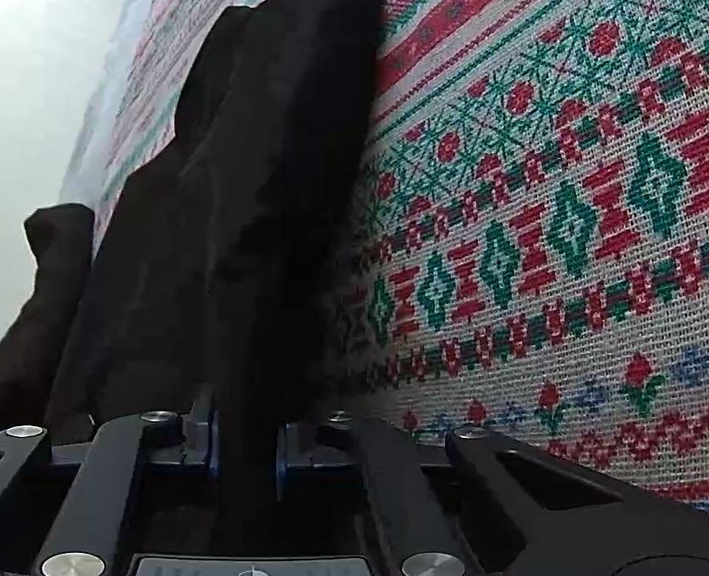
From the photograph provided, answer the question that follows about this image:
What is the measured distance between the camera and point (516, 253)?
11.0cm

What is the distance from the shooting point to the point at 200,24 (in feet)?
1.261

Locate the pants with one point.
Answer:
(238, 183)

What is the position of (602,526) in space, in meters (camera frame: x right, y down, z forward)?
(0.030, 0.028, 0.065)

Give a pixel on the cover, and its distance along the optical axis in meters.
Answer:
(665, 82), 0.086 meters

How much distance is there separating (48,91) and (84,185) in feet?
3.256

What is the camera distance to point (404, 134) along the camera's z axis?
14.8cm

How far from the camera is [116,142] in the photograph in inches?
21.82

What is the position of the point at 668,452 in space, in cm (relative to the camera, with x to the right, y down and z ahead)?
(4.8, 2.5, 8.2)

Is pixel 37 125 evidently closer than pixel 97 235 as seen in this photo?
No

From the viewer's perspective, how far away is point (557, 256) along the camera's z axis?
10.2 cm

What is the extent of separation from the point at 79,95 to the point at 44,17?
11.44 inches

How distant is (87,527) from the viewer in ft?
0.201

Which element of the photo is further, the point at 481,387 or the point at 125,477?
the point at 481,387

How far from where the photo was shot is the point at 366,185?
0.478ft

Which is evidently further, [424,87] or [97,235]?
[97,235]

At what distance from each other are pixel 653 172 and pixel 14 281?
1423 mm

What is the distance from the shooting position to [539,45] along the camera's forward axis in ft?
0.368

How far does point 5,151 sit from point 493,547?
5.110 feet
